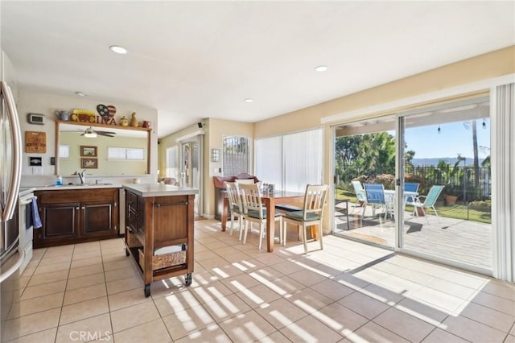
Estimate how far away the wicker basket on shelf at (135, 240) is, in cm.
306.2
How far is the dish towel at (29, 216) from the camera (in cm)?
299.9
